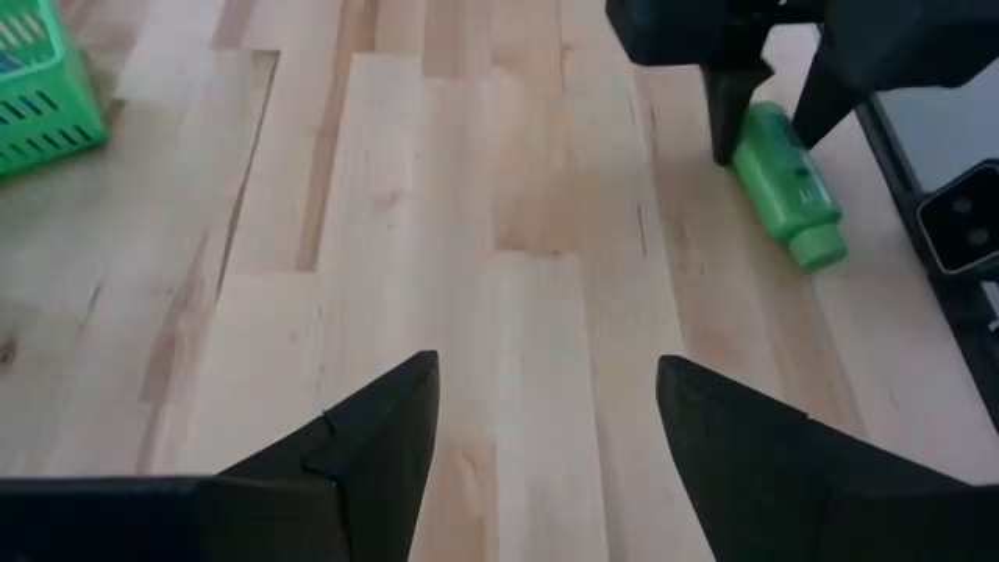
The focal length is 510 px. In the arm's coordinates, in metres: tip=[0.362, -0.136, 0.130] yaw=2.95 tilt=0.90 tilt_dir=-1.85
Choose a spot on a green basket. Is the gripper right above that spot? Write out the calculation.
Green basket: pixel (46, 102)
Spot straight below the gripper: (500, 477)
Error right in the picture ~ -0.216 m
Error up in the picture ~ 0.152 m
Picture right, in the arm's axes = (cos(yaw), sin(yaw)) = (cos(2.95), sin(2.95)) = (-0.982, 0.190)
Picture up, in the arm's axes = (-sin(yaw), cos(yaw)) = (-0.190, -0.982)
Move = error right * picture right + error up * picture up = -0.216 * (-0.982, 0.190) + 0.152 * (-0.190, -0.982) = (0.183, -0.190) m
New position = tip + move = (0.362, -0.136) + (0.183, -0.190) = (0.545, -0.326) m
Distance to move = sqrt(0.183**2 + (-0.190)**2) = 0.264 m
Lined up (within 0.02 m)? 0.264 >= 0.02, so no
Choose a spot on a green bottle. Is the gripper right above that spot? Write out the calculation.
Green bottle: pixel (789, 186)
Spot straight below the gripper: (500, 477)
Error right in the picture ~ 0.144 m
Error up in the picture ~ 0.136 m
Picture right, in the arm's axes = (cos(yaw), sin(yaw)) = (cos(2.95), sin(2.95)) = (-0.982, 0.190)
Picture up, in the arm's axes = (-sin(yaw), cos(yaw)) = (-0.190, -0.982)
Move = error right * picture right + error up * picture up = 0.144 * (-0.982, 0.190) + 0.136 * (-0.190, -0.982) = (-0.167, -0.106) m
New position = tip + move = (0.362, -0.136) + (-0.167, -0.106) = (0.195, -0.242) m
Distance to move = sqrt((-0.167)**2 + (-0.106)**2) = 0.198 m
Lined up (within 0.02 m)? 0.198 >= 0.02, so no
